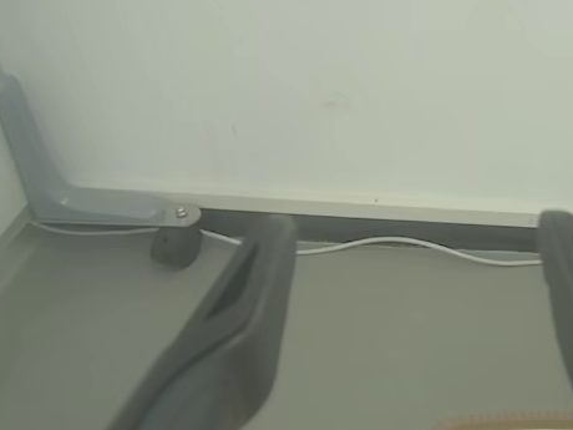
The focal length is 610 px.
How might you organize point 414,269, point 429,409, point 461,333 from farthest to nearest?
point 414,269 → point 461,333 → point 429,409

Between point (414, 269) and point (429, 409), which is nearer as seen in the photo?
point (429, 409)

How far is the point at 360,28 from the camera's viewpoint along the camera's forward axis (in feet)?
2.233

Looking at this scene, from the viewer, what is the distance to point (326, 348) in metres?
0.726

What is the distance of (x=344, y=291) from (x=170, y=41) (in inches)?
14.47

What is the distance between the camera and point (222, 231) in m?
0.890

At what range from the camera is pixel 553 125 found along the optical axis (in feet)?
2.306

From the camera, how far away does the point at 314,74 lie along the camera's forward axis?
728 millimetres

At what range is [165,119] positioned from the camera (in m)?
0.814

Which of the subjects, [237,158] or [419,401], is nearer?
[419,401]

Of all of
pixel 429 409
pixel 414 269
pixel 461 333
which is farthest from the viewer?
pixel 414 269

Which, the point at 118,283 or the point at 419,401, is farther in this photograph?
the point at 118,283

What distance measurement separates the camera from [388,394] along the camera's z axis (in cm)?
66.5

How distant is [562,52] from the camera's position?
2.109 feet

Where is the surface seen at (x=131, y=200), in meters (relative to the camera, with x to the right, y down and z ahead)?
(-0.197, -0.021, 0.869)

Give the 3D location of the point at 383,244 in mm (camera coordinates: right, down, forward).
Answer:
(137, 42, 857)

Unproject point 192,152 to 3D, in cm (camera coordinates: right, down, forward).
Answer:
(-11.7, -8.2, 84.0)

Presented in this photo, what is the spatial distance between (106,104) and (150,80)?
7.1cm

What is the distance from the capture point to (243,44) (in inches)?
28.53

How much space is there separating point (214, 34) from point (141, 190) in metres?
0.267

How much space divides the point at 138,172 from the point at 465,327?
477 millimetres

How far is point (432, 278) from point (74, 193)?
1.578ft

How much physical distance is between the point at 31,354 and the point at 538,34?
0.678m
